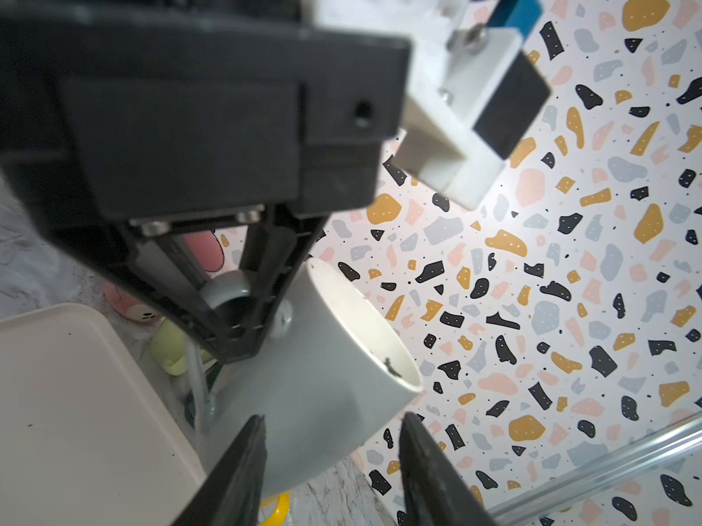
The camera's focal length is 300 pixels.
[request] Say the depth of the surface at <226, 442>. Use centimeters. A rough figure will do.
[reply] 13
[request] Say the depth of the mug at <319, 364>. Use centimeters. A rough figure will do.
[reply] 12
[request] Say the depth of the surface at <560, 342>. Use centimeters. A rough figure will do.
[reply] 59
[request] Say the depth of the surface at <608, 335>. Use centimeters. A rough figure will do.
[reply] 59
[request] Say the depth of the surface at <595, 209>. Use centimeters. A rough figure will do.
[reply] 56
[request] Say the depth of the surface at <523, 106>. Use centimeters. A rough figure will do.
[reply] 10
